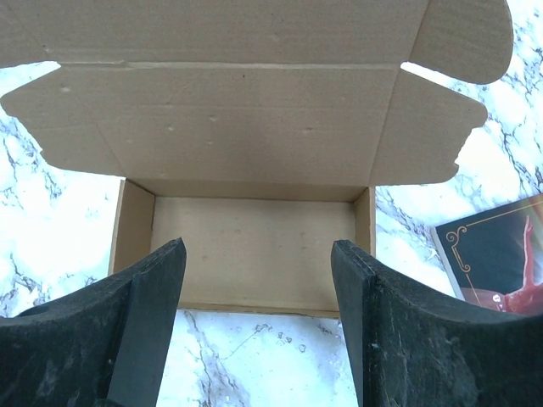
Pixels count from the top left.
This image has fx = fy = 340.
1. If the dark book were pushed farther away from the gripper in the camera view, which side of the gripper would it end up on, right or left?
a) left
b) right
b) right
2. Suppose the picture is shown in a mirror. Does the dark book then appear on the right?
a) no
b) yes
a) no
